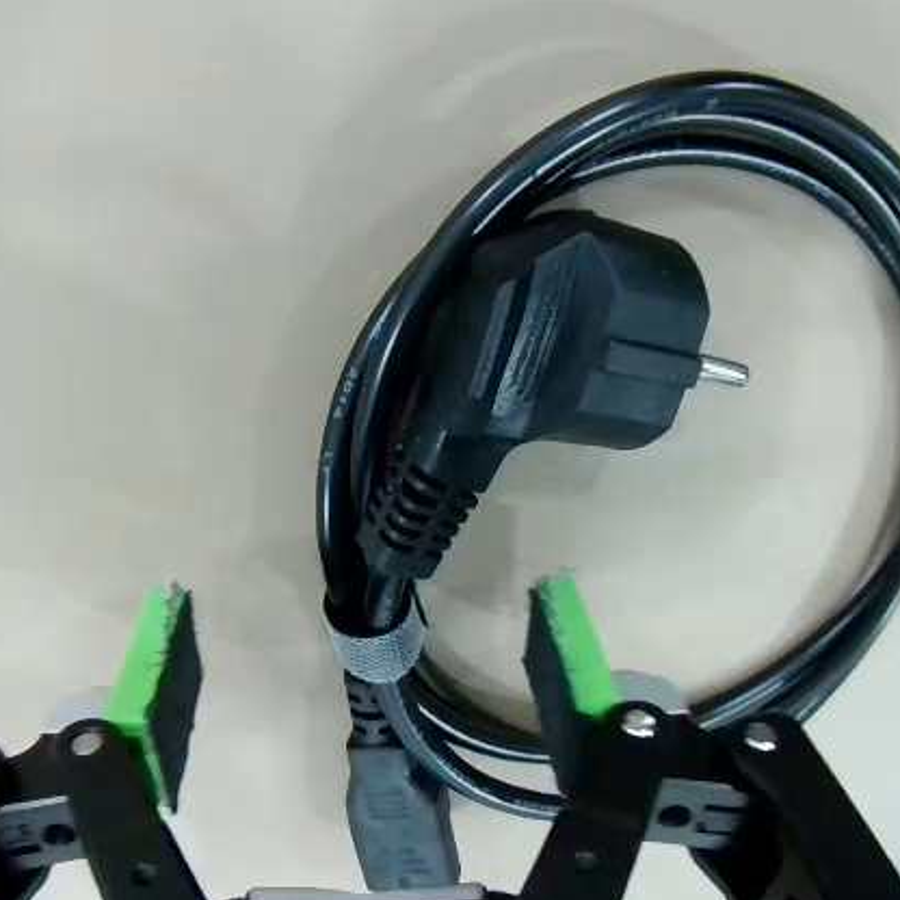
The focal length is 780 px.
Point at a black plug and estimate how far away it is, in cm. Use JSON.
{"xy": [567, 334], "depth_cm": 11.1}
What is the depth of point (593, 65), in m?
0.13
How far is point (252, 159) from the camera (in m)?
0.13
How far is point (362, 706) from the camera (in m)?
0.15
